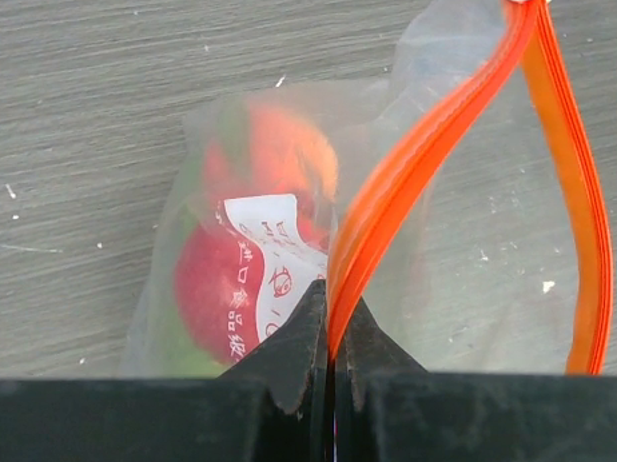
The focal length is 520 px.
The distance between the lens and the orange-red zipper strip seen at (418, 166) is 113 millimetres.
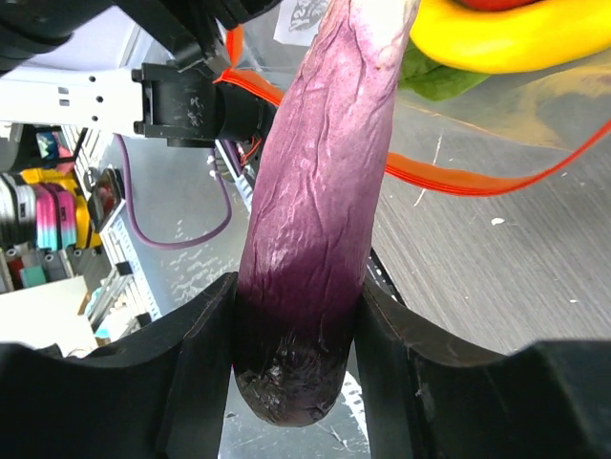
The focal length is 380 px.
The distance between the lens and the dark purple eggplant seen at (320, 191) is 107 millimetres.
